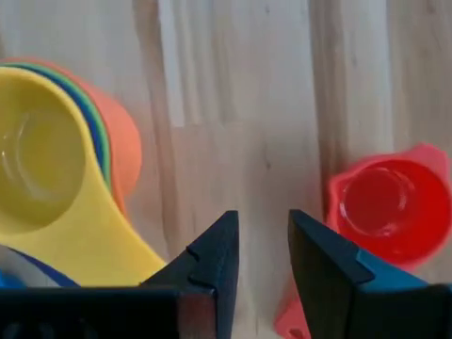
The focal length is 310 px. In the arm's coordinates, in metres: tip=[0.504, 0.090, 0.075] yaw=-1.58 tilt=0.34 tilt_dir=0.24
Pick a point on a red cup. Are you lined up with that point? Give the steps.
Red cup: at (392, 213)
Where the gripper would land: (265, 197)
Offset right in the image ≈ 0.070 m
Offset up in the image ≈ -0.007 m
Image right, in the arm's axes = (cos(yaw), sin(yaw)) = (cos(-1.58), sin(-1.58)) = (-0.009, -1.000)
Image up, in the arm's axes = (-sin(yaw), cos(yaw)) = (1.000, -0.009)
Move = offset right × image right + offset up × image up = 0.070 × (-0.009, -1.000) + (-0.007) × (1.000, -0.009) = (-0.008, -0.070) m
Goal = tip + move = (0.504, 0.090) + (-0.008, -0.070) = (0.496, 0.020) m
Distance to move = √((-0.008)² + (-0.070)²) = 0.070 m
Lined up (within 0.02 m)? 0.070 ≥ 0.02, so no
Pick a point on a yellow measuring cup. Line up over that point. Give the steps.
Yellow measuring cup: at (19, 189)
Where the gripper would land: (265, 197)
Offset right in the image ≈ -0.121 m
Offset up in the image ≈ 0.008 m
Image right, in the arm's axes = (cos(yaw), sin(yaw)) = (cos(-1.58), sin(-1.58)) = (-0.009, -1.000)
Image up, in the arm's axes = (-sin(yaw), cos(yaw)) = (1.000, -0.009)
Move = offset right × image right + offset up × image up = -0.121 × (-0.009, -1.000) + 0.008 × (1.000, -0.009) = (0.009, 0.121) m
Goal = tip + move = (0.504, 0.090) + (0.009, 0.121) = (0.513, 0.211) m
Distance to move = √(0.009² + 0.121²) = 0.121 m
Lined up before moving (within 0.02 m)? 0.121 ≥ 0.02, so no
